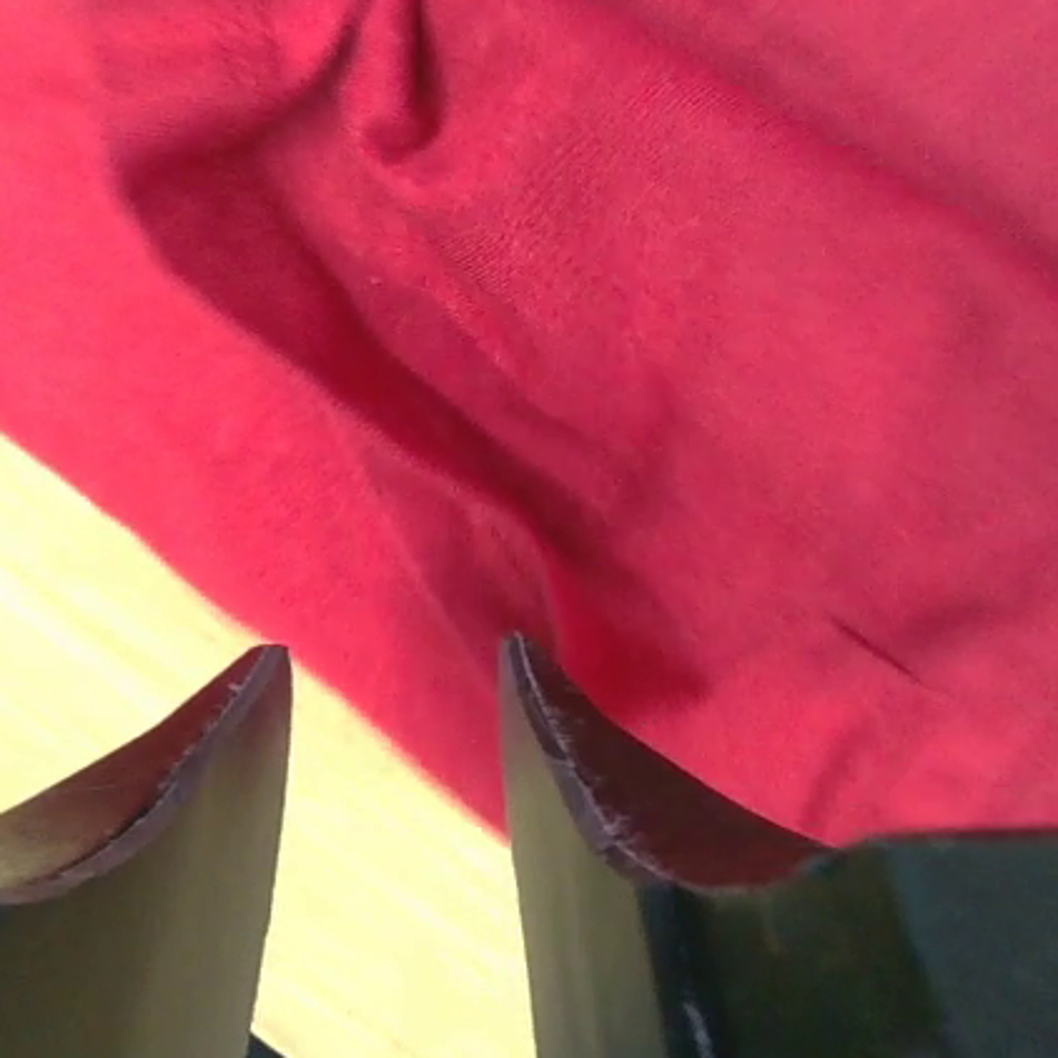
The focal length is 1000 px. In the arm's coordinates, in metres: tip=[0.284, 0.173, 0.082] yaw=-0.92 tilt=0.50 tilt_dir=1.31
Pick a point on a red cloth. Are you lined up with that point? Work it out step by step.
Red cloth: pixel (708, 307)
Going straight down, the gripper lands at: (454, 562)
Error right in the image: about 0.038 m
Error up in the image: about 0.047 m
Image right, in the arm's axes = (cos(yaw), sin(yaw)) = (cos(-0.92), sin(-0.92)) = (0.606, -0.796)
Image up, in the arm's axes = (-sin(yaw), cos(yaw)) = (0.796, 0.606)
Move = error right * image right + error up * image up = 0.038 * (0.606, -0.796) + 0.047 * (0.796, 0.606) = (0.060, -0.002) m
Target = tip + move = (0.284, 0.173) + (0.060, -0.002) = (0.344, 0.171) m
Length of the move = sqrt(0.060^2 + (-0.002)^2) = 0.060 m
Lined up (within 0.02 m)? 0.060 >= 0.02, so no
